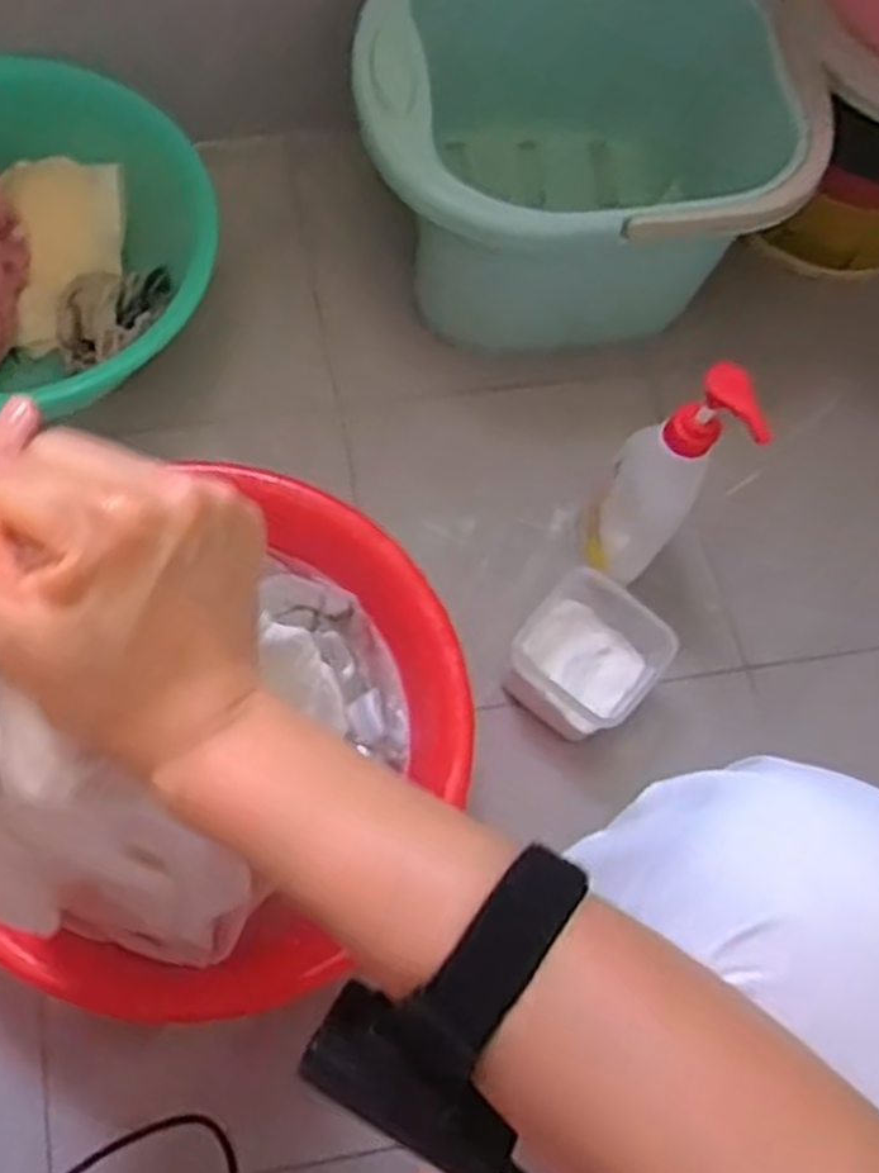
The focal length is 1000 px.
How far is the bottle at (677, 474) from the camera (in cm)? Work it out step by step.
Edges: (752, 383), (585, 557)
True size ≈ 18.6 cm
Size in the image = √((752 − 585)² + (557 − 383)²) = 241 px
Depth = focal length × true size / size in the image = 1000 × 18.6 / 241 = 77.2 cm
